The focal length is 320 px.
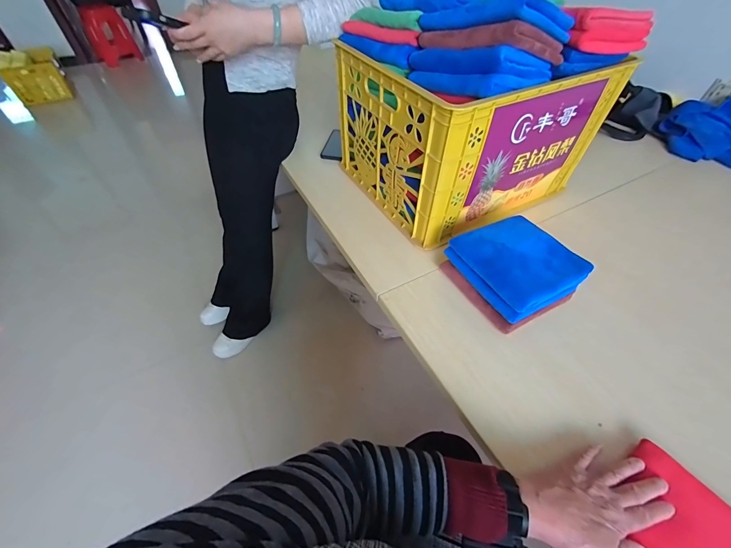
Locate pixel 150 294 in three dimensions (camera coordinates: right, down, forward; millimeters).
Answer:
(-1367, 127, 2033)

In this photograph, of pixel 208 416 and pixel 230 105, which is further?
pixel 208 416

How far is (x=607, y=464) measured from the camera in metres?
0.39

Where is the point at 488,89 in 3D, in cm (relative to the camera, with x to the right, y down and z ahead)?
(17.9, -26.9, 46.8)

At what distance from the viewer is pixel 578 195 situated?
2.716 ft

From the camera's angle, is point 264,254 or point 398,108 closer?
point 398,108

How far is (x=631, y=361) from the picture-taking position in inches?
21.12

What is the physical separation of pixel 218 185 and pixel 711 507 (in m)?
1.41

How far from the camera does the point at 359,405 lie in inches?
50.09

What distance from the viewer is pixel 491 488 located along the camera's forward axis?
335 mm

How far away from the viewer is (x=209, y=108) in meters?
1.01

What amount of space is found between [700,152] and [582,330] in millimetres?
937

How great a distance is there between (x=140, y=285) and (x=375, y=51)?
2078 millimetres

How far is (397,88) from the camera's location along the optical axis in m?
0.55

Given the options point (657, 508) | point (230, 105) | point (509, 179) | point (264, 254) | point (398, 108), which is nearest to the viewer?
point (657, 508)

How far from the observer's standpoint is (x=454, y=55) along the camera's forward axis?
1.653ft

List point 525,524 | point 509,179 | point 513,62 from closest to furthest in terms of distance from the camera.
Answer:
point 525,524, point 513,62, point 509,179

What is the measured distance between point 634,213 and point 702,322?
33.4 centimetres

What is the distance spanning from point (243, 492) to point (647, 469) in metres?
0.48

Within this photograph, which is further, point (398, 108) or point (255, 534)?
point (398, 108)

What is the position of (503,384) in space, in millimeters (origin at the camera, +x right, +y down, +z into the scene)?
(211, 169, 489)

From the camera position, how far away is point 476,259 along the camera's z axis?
54.0 cm

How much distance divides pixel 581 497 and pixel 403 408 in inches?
36.48
